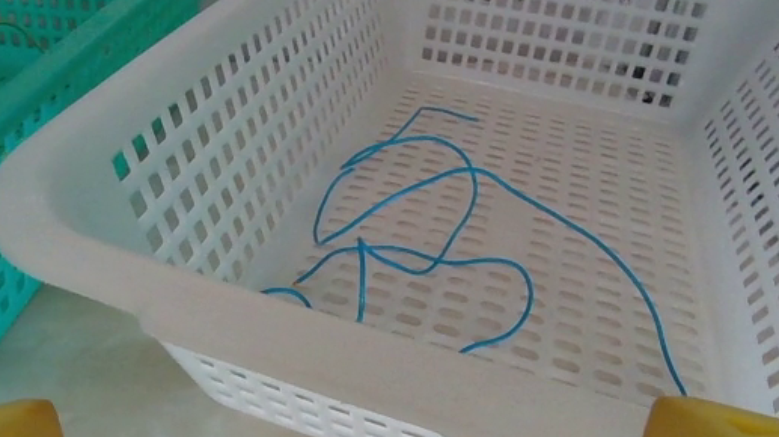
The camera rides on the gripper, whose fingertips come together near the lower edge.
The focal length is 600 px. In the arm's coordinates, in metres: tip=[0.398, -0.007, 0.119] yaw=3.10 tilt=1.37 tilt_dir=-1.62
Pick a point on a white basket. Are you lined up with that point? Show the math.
White basket: pixel (70, 223)
Spot straight below the gripper: below the image
Gap right in the image ≈ -0.071 m
Gap up in the image ≈ 0.063 m
Image right, in the arm's axes = (cos(yaw), sin(yaw)) = (cos(3.10), sin(3.10)) = (-0.999, 0.042)
Image up, in the arm's axes = (-sin(yaw), cos(yaw)) = (-0.042, -0.999)
Move = gap right × image right + gap up × image up = -0.071 × (-0.999, 0.042) + 0.063 × (-0.042, -0.999) = (0.068, -0.066) m
Target = tip + move = (0.398, -0.007) + (0.068, -0.066) = (0.466, -0.073) m
Length of the move = √(0.068² + (-0.066)²) = 0.095 m
Lined up (within 0.02 m)? 0.095 ≥ 0.02, so no
